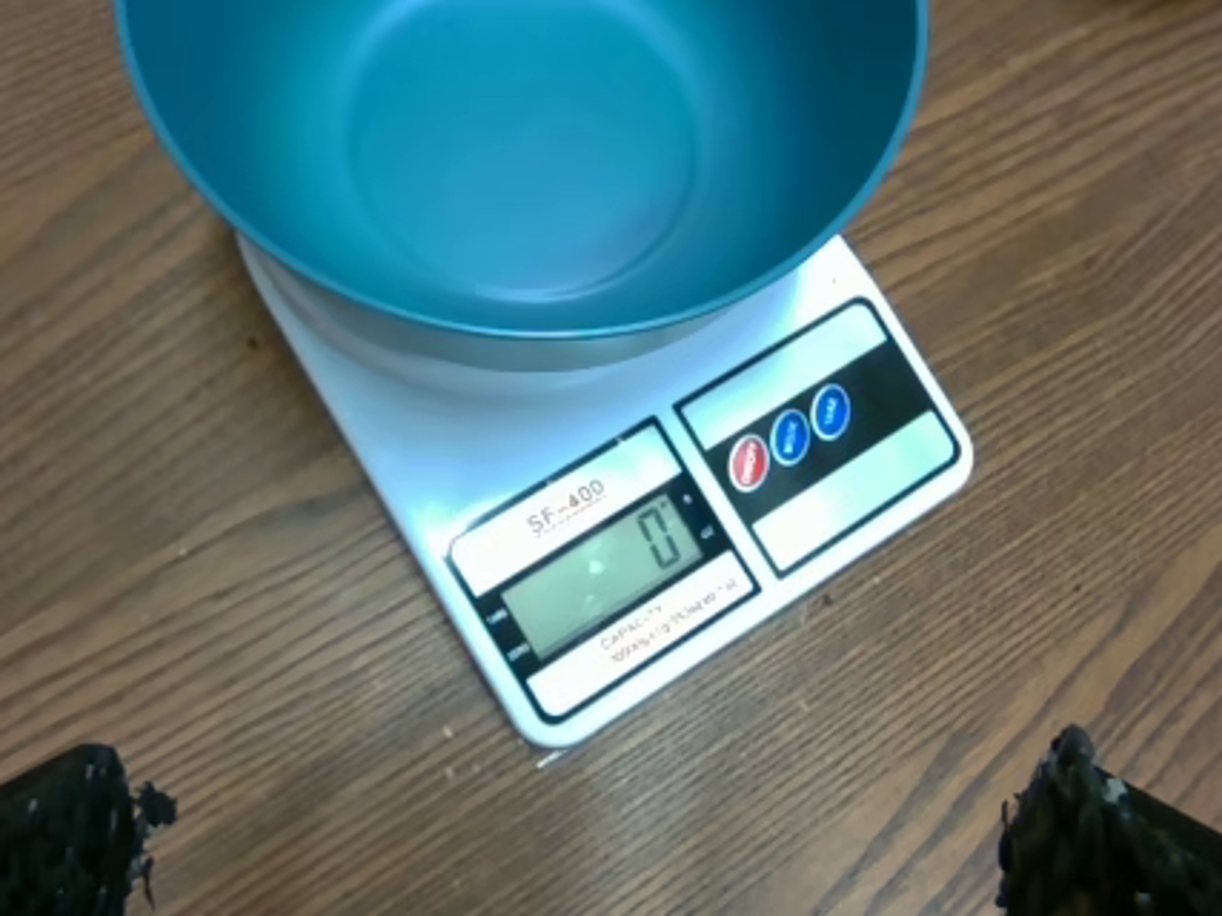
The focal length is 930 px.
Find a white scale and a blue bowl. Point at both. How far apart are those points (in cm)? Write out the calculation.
White scale: pixel (631, 499), depth ≈ 24.8 cm
Blue bowl: pixel (542, 144), depth ≈ 24.9 cm
Gap in the image plane ≈ 9.8 cm
Depth gap = 24.9 − 24.8 = 0.1 cm
Distance = √(gap in the image plane² + depth gap²) = √(9.8² + 0.1²) = 9.8 cm
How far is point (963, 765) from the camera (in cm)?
25.9
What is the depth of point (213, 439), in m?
0.261
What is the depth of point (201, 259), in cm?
27.4
